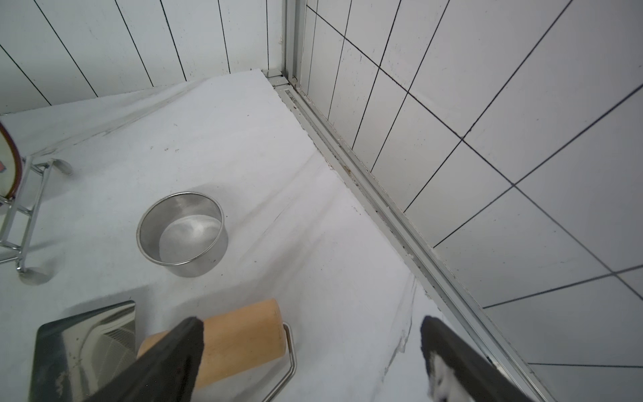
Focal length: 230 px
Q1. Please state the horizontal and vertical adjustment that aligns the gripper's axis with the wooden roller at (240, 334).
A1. Needs 5.1 centimetres to the left and 5.5 centimetres down to point at the wooden roller at (240, 334).

